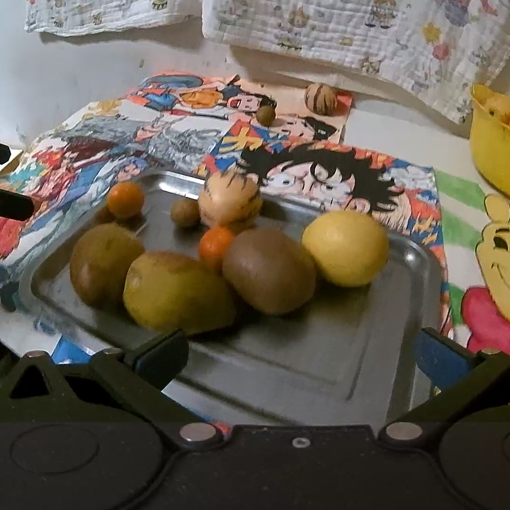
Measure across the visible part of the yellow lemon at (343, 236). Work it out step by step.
Real size ≈ 5.8 cm
Edge pixels: (328, 212), (372, 281)
Size in pixels = √((372 - 328)² + (281 - 212)²) = 82 px
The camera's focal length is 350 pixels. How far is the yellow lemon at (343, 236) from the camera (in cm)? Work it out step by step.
Distance from the camera = focal length × real size / size in pixels = 350 × 5.8 / 82 = 24.8 cm
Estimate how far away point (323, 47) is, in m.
0.467
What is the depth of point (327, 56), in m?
0.471
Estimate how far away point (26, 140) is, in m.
0.785
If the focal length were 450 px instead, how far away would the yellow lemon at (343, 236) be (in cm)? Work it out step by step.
Distance from the camera = focal length × real size / size in pixels = 450 × 5.8 / 82 = 31.8 cm
